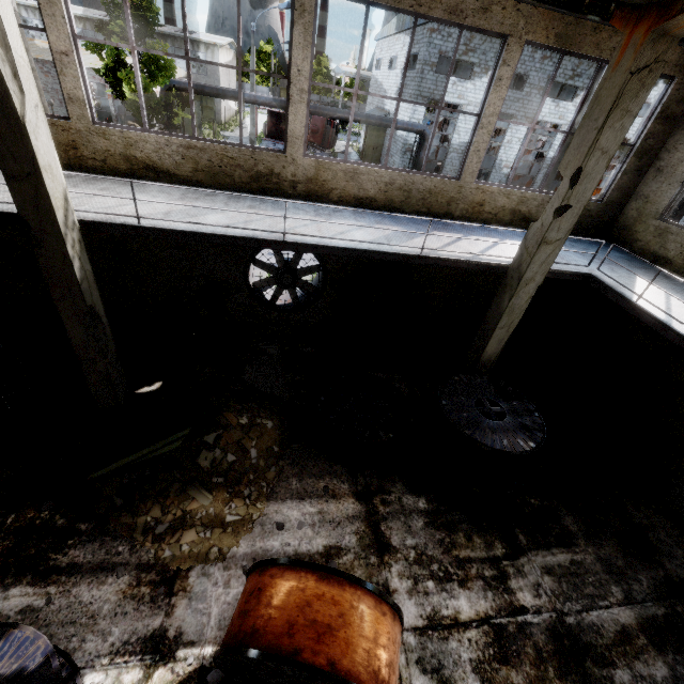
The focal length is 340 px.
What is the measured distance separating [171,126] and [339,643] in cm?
2624

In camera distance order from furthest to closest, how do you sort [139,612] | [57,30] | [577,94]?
[577,94] > [57,30] > [139,612]

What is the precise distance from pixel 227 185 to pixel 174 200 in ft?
4.43

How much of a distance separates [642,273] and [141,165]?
1125 centimetres

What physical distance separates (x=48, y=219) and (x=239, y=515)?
18.0 feet

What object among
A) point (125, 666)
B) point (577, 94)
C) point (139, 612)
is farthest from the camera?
point (577, 94)

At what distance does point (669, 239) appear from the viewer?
8000 millimetres

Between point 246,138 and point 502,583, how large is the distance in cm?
4544

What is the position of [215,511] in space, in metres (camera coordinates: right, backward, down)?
(-2.22, -6.00, 2.97)

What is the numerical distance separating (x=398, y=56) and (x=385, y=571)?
126ft

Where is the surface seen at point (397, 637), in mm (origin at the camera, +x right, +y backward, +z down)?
(622, -3865, 3340)

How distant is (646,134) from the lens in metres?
8.01

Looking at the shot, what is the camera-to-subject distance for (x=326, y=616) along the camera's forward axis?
3.51 meters

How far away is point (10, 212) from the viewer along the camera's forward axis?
5191 millimetres

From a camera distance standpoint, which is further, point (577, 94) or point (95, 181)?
point (577, 94)

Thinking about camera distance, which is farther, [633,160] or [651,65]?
[633,160]

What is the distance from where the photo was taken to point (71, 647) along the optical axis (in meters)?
4.49

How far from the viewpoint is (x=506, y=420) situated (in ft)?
21.6

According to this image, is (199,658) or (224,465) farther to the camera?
(224,465)

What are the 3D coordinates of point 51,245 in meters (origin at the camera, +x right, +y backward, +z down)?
(-4.26, -5.02, -1.42)

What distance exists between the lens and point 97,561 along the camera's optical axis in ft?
17.3

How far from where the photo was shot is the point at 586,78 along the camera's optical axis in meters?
26.6

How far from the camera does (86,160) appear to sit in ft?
23.0
